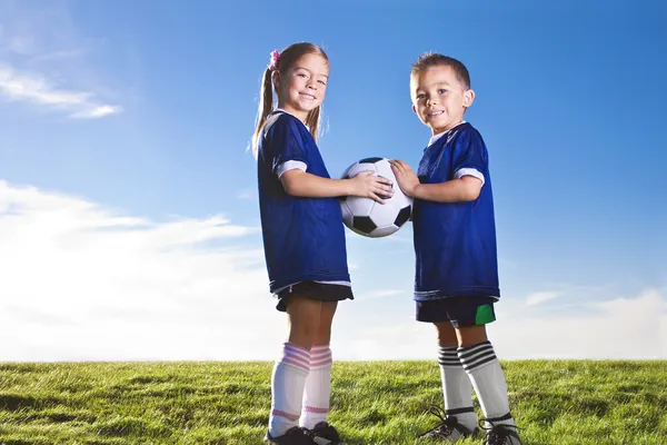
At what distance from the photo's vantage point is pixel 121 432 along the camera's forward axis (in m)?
5.60

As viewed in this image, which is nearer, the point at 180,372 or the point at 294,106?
the point at 294,106

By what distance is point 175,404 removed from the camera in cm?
648

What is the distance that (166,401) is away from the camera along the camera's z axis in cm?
658

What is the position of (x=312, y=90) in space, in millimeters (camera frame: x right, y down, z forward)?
(-140, -896, 4609)

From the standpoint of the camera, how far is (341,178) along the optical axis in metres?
4.72

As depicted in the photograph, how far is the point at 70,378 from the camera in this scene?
7.48 m

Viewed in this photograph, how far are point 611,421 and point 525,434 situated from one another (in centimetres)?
145

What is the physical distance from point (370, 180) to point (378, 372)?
3.94 meters

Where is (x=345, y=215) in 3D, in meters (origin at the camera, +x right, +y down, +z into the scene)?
(0.08, -0.05, 4.59)

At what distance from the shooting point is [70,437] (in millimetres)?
5293

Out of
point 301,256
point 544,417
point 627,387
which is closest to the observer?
point 301,256

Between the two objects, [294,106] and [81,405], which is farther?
[81,405]

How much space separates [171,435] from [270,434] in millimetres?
1499

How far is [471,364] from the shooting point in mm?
4480

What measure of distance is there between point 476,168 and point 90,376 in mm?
5290

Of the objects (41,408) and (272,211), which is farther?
(41,408)

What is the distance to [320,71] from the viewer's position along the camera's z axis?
4.63m

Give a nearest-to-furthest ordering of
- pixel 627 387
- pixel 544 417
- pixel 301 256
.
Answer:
1. pixel 301 256
2. pixel 544 417
3. pixel 627 387

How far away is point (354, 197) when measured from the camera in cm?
457

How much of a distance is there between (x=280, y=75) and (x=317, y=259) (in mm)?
1402

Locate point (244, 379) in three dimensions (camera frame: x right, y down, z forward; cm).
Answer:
(-98, 172, 740)

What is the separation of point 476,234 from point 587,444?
6.02 feet
